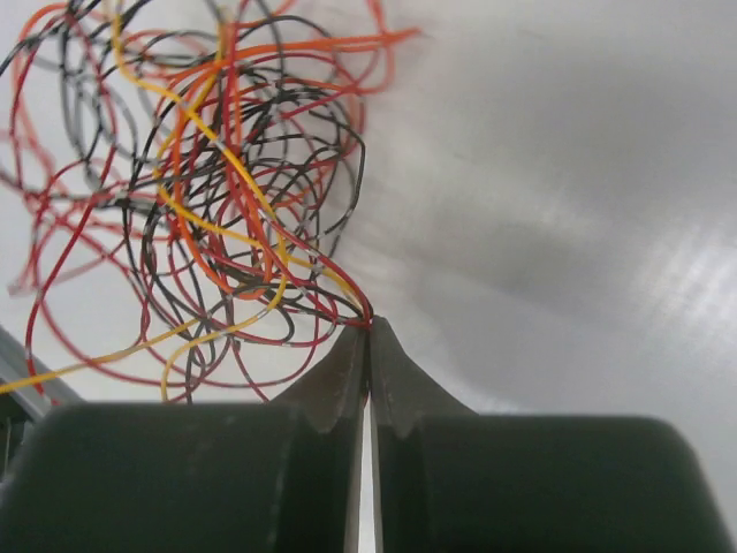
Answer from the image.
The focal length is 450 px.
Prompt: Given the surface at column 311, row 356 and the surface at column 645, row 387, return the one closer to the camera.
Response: the surface at column 645, row 387

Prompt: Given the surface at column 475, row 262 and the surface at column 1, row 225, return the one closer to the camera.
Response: the surface at column 475, row 262

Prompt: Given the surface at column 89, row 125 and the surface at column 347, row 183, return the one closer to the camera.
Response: the surface at column 347, row 183

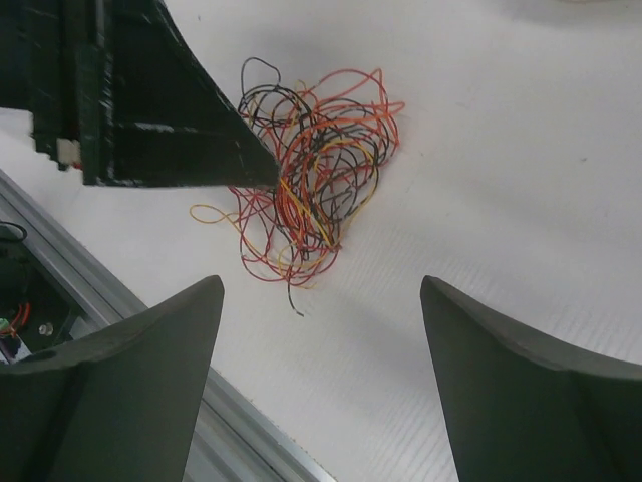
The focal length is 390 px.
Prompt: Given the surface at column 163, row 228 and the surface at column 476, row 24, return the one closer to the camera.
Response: the surface at column 476, row 24

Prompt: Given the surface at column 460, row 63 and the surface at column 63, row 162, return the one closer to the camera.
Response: the surface at column 63, row 162

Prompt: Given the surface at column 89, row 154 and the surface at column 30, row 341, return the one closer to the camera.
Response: the surface at column 89, row 154

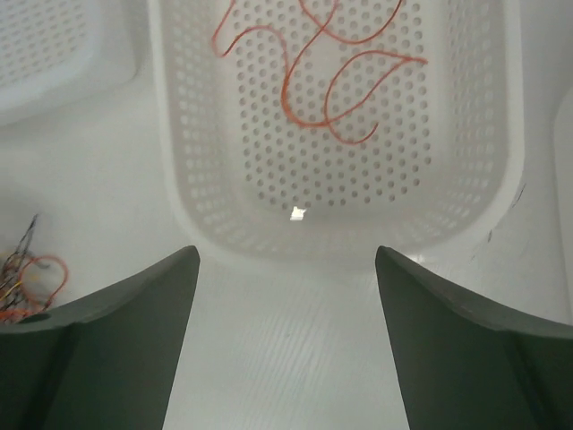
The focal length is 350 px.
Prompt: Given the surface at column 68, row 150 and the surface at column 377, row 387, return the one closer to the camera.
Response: the surface at column 377, row 387

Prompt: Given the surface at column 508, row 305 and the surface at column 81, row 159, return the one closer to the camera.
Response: the surface at column 508, row 305

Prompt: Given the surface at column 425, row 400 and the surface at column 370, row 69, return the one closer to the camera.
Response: the surface at column 425, row 400

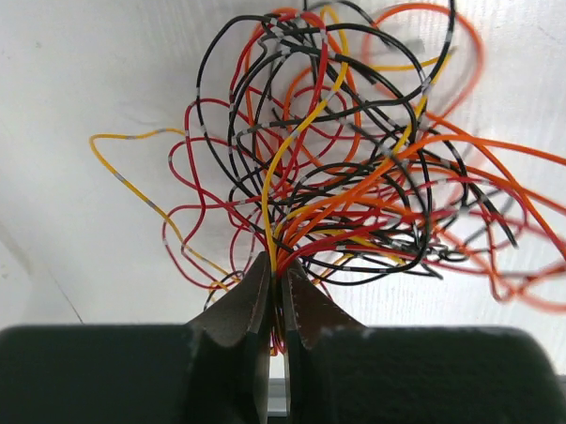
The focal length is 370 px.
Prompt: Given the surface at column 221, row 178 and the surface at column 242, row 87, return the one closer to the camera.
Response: the surface at column 242, row 87

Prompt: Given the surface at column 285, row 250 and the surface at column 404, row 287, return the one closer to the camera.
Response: the surface at column 285, row 250

